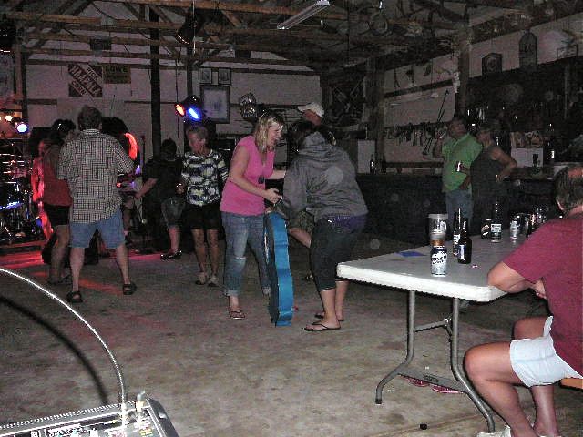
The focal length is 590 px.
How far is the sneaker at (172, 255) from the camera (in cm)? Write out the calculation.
Edges: (160, 258), (182, 254)
Physical span parallel to the image plane ≈ 27.6 cm
Apparent span = √((182 - 160)² + (258 - 254)²) = 22 px
Depth = focal length · physical span / apparent span = 590 · 27.6 / 22 = 740.2 cm
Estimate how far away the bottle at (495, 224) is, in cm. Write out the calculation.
Edges: (496, 201), (496, 242)
Physical span parallel to the image plane ≈ 24.7 cm
Apparent span = 242 - 201 = 41 px
Depth = focal length · physical span / apparent span = 590 · 24.7 / 41 = 355.4 cm
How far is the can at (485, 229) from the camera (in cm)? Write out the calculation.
Edges: (486, 217), (484, 239)
Physical span parallel to the image plane ≈ 13.5 cm
Apparent span = √((486 - 484)² + (239 - 217)²) = 22 px
Depth = focal length · physical span / apparent span = 590 · 13.5 / 22 = 362.0 cm
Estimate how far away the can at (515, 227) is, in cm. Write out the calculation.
Edges: (516, 215), (513, 240)
Physical span parallel to the image plane ≈ 15.7 cm
Apparent span = √((516 - 513)² + (240 - 215)²) = 25 px
Depth = focal length · physical span / apparent span = 590 · 15.7 / 25 = 370.5 cm
